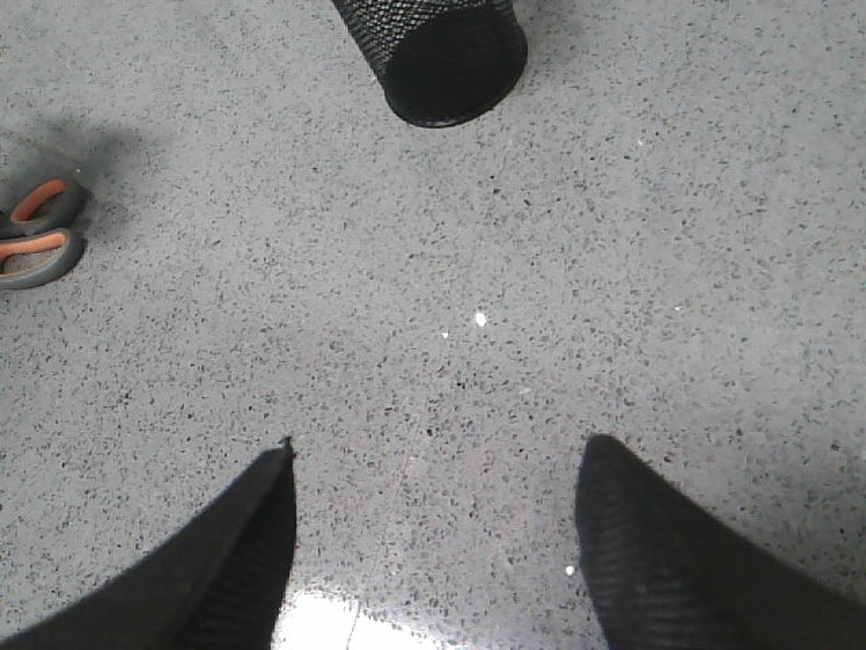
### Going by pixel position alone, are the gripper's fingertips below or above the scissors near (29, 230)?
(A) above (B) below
(B) below

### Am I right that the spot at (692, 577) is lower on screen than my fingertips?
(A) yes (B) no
(A) yes

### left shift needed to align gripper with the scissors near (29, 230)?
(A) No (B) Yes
(B) Yes

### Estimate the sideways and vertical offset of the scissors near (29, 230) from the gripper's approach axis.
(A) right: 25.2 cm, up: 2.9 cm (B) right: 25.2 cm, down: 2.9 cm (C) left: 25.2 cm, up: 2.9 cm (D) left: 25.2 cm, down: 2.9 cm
(D) left: 25.2 cm, down: 2.9 cm

